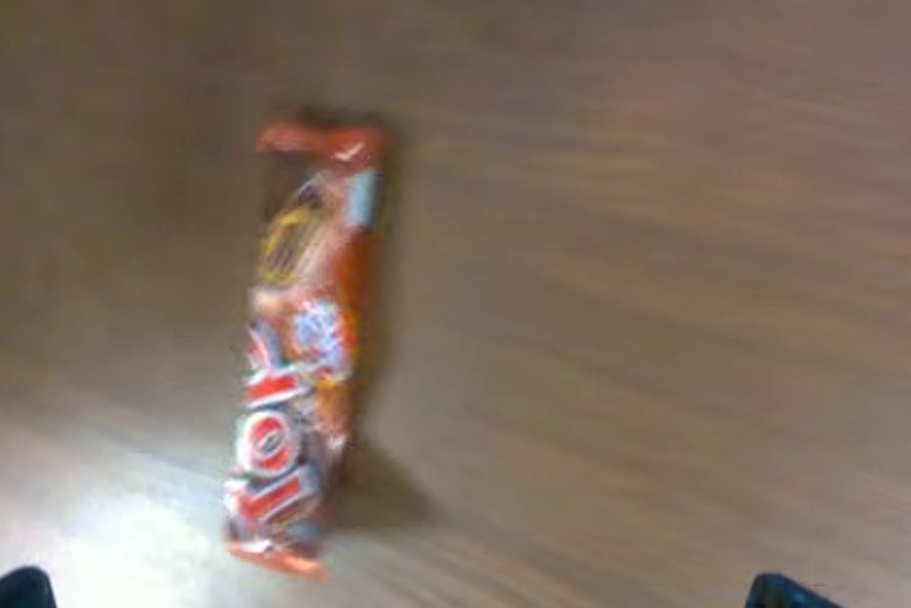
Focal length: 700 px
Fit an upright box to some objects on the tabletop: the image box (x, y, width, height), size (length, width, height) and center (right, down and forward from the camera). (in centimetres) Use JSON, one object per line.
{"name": "red candy bar", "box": [223, 120, 159, 456], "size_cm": [16.3, 4.6, 3.3], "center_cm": [-5.7, 1.5, 25.9]}

